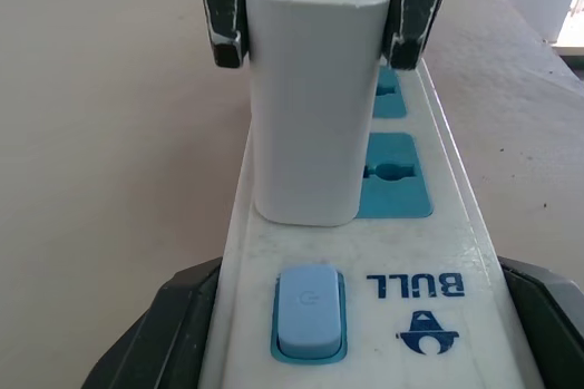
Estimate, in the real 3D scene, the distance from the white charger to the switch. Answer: 4 centimeters.
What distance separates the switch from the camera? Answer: 8 centimeters.
